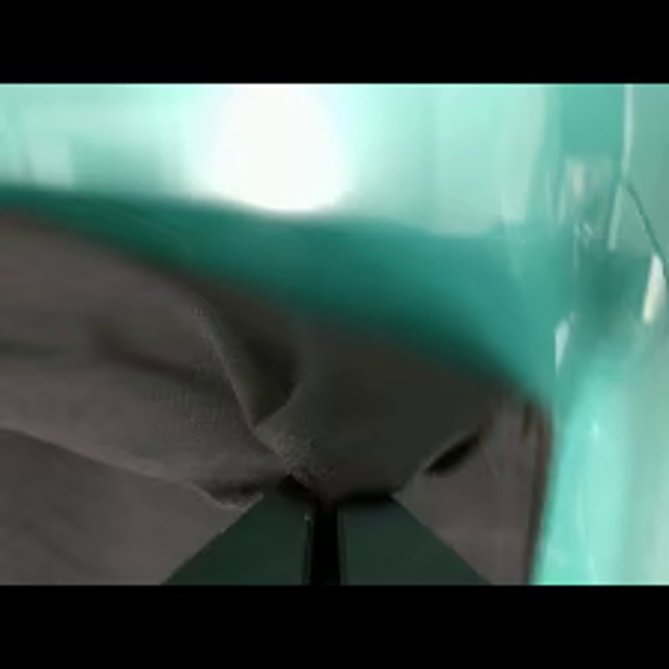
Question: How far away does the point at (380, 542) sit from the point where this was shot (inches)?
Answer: I'd say 4.6 inches.

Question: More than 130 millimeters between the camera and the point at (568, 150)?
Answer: yep

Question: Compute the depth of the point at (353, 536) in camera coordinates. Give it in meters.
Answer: 0.124 meters or so.

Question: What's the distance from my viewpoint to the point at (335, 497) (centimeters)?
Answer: Depth: 14.7 centimeters.

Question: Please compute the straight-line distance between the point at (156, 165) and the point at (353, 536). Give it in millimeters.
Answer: I get 172 millimeters.

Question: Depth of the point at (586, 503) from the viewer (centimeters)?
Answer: Roughly 26.2 centimeters from the viewpoint.

